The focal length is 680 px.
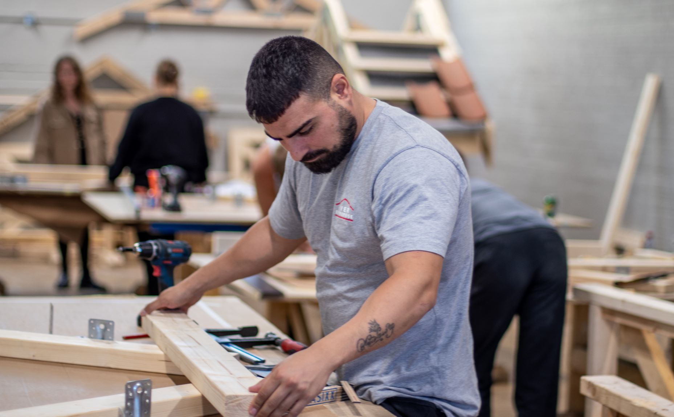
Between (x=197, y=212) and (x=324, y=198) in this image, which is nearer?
(x=324, y=198)

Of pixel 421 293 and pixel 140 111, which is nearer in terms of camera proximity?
pixel 421 293

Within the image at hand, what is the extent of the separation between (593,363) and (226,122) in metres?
7.29

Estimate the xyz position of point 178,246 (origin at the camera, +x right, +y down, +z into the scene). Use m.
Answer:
(-0.50, 0.12, 2.16)

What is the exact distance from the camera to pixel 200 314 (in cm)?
227

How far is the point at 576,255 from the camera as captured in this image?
13.4 feet

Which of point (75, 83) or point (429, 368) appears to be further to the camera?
point (75, 83)

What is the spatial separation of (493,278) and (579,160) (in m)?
3.60

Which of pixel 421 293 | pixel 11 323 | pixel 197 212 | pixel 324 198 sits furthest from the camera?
pixel 197 212

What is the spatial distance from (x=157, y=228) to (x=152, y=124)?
93cm

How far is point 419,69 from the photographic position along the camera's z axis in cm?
540

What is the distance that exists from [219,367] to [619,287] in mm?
2027

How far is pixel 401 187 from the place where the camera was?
1.40 meters

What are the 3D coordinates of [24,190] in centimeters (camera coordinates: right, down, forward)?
(-219, -12, 477)

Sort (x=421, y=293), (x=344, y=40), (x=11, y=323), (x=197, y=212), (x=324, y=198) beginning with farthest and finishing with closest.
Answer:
1. (x=344, y=40)
2. (x=197, y=212)
3. (x=11, y=323)
4. (x=324, y=198)
5. (x=421, y=293)

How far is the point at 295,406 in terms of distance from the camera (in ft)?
4.08

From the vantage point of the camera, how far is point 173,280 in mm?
2182

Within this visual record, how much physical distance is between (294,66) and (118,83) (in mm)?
8057

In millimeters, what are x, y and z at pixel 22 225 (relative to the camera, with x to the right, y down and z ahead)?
(-3622, 194, 7863)

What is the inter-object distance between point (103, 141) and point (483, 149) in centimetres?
335

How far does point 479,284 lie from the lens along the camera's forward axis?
8.84ft

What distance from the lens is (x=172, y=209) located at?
4.39m

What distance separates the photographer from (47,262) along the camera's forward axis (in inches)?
285
